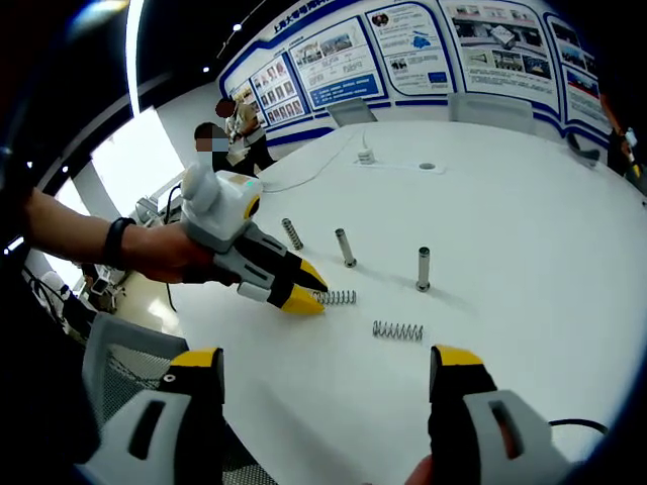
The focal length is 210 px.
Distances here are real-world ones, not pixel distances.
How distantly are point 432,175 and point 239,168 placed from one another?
55.3 centimetres

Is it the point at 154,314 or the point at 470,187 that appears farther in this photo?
the point at 154,314

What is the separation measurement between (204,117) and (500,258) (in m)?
5.104

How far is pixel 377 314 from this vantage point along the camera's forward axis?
21.9 cm

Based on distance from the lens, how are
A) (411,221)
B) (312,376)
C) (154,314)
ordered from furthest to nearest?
1. (154,314)
2. (411,221)
3. (312,376)

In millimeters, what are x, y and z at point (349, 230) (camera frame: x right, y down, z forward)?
(35, -32, 345)

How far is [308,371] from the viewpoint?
0.193 meters

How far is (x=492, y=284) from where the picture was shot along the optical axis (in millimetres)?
189

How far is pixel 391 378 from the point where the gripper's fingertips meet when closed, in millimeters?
87

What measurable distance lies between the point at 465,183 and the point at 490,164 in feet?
0.486

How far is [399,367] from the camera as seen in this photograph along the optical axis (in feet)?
0.553

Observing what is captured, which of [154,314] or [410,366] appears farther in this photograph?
[154,314]

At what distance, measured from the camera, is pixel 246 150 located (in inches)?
81.71

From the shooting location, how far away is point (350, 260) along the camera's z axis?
0.921ft

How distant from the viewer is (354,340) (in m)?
0.206

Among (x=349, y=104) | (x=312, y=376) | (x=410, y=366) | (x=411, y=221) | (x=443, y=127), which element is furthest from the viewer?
(x=349, y=104)

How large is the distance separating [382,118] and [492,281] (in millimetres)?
2401

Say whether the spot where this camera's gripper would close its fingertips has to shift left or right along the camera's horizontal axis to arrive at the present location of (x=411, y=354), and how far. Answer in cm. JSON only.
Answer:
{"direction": "right", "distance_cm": 7.6}

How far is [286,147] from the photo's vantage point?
3.407m

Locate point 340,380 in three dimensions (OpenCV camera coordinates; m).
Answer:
(0.012, 0.125, 0.177)

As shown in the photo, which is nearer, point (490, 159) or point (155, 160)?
point (490, 159)

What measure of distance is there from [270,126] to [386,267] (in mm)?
3905

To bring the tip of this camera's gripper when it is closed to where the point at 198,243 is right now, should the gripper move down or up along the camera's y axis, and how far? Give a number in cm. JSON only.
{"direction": "up", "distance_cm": 6.9}

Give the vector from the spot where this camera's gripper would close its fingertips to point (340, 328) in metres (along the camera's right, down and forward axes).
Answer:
(0.010, 0.024, 0.095)

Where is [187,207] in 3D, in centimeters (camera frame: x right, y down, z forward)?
(-12.8, -3.9, 16.1)

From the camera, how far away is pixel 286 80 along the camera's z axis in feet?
7.530

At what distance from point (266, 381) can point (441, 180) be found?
0.454 m
